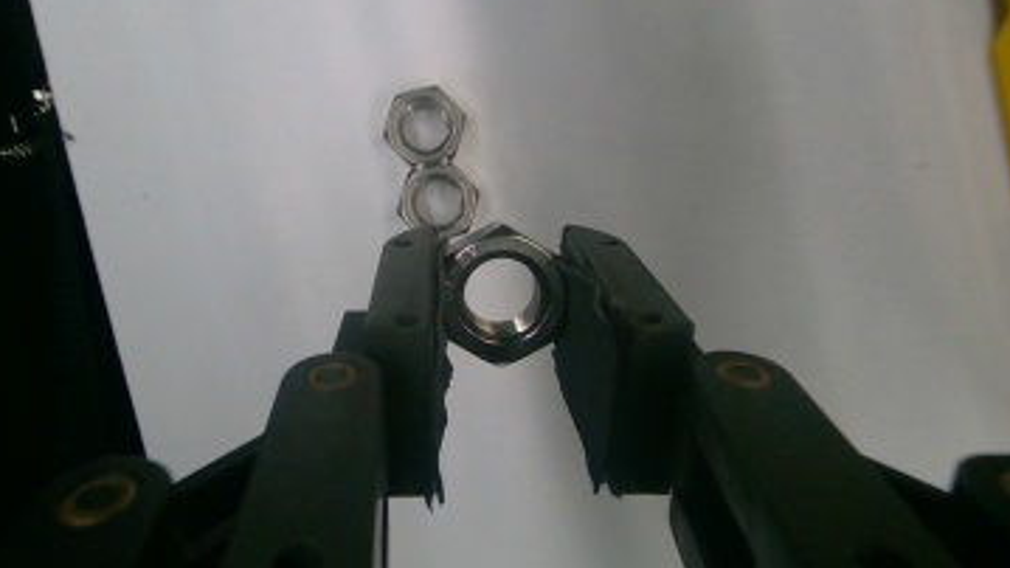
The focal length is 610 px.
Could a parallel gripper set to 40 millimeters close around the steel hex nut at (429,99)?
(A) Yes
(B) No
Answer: A
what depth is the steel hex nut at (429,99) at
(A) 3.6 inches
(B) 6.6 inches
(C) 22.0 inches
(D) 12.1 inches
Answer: B
